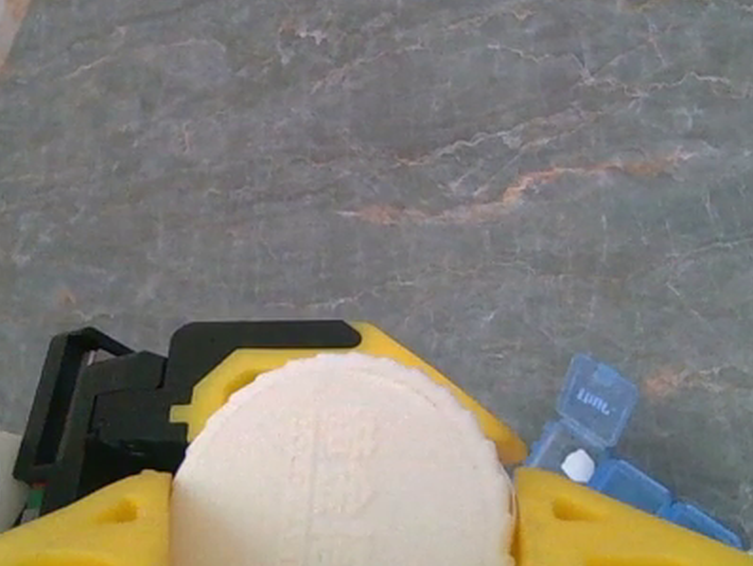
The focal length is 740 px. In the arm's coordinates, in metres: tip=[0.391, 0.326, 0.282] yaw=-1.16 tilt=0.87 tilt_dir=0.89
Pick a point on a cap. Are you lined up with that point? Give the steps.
Cap: pixel (345, 519)
Where the gripper would land if it went straight down: (354, 516)
Error right in the picture ≈ 0.005 m
Error up in the picture ≈ 0.000 m
Picture right, in the arm's axes = (cos(yaw), sin(yaw)) = (cos(-1.16), sin(-1.16)) = (0.399, -0.917)
Picture up, in the arm's axes = (-sin(yaw), cos(yaw)) = (0.917, 0.399)
Move = error right × picture right + error up × picture up = 0.005 × (0.399, -0.917) + 0.000 × (0.917, 0.399) = (0.002, -0.005) m
Goal = tip + move = (0.391, 0.326) + (0.002, -0.005) = (0.393, 0.321) m
Distance to move = √(0.002² + (-0.005)²) = 0.005 m
Lined up (within 0.02 m)? 0.005 < 0.02, so yes
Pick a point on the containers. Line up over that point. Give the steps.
Containers: pixel (600, 424)
Where the gripper would land if it went straight down: (354, 516)
Error right in the picture ≈ -0.013 m (measured in the arm's xy plane; from this camera angle, the point appears right of the landing spot)
Error up in the picture ≈ 0.020 m
Picture right, in the arm's axes = (cos(yaw), sin(yaw)) = (cos(-1.16), sin(-1.16)) = (0.399, -0.917)
Picture up, in the arm's axes = (-sin(yaw), cos(yaw)) = (0.917, 0.399)
Move = error right × picture right + error up × picture up = -0.013 × (0.399, -0.917) + 0.020 × (0.917, 0.399) = (0.013, 0.020) m
Goal = tip + move = (0.391, 0.326) + (0.013, 0.020) = (0.404, 0.346) m
Distance to move = √(0.013² + 0.020²) = 0.024 m
Already lined up (within 0.02 m)? 0.024 ≥ 0.02, so no
